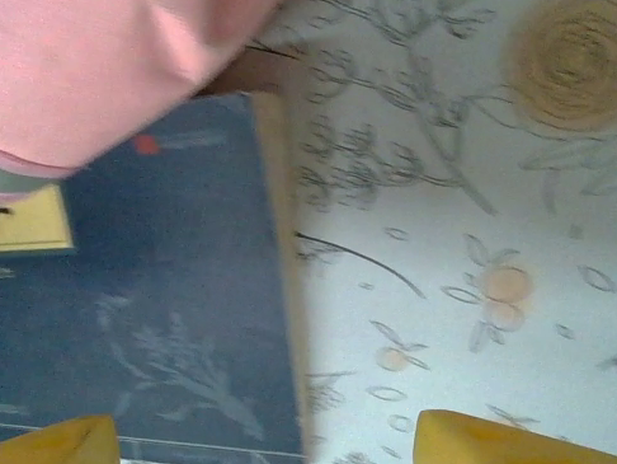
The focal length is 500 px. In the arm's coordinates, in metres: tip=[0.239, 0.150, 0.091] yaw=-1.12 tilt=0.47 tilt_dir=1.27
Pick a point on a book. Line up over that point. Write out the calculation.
Book: at (104, 324)
Going straight down, the gripper lands at: (345, 325)
Error right in the picture ≈ -0.083 m
Error up in the picture ≈ -0.002 m
Picture right, in the arm's axes = (cos(yaw), sin(yaw)) = (cos(-1.12), sin(-1.12)) = (0.436, -0.900)
Picture up, in the arm's axes = (-sin(yaw), cos(yaw)) = (0.900, 0.436)
Move = error right · picture right + error up · picture up = -0.083 · (0.436, -0.900) + (-0.002) · (0.900, 0.436) = (-0.038, 0.074) m
New position = tip + move = (0.239, 0.150) + (-0.038, 0.074) = (0.201, 0.224) m
Distance to move = √((-0.038)² + 0.074²) = 0.083 m
Lined up before moving (within 0.02 m)? 0.083 ≥ 0.02, so no
